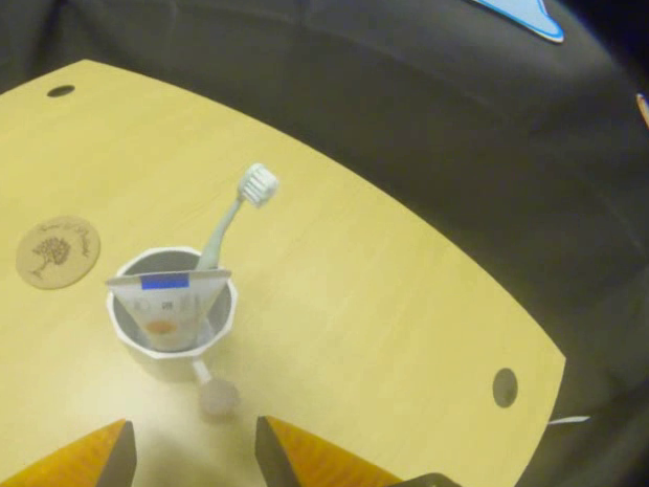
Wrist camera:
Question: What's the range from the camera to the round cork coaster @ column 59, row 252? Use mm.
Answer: 259 mm

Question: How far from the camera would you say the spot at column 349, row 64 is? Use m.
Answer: 0.465 m

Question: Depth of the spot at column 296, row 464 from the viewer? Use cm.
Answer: 9.7 cm

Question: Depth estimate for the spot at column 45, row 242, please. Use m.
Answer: 0.261 m

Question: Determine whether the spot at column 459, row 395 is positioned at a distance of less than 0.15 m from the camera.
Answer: no

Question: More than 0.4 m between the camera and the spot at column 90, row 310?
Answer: no

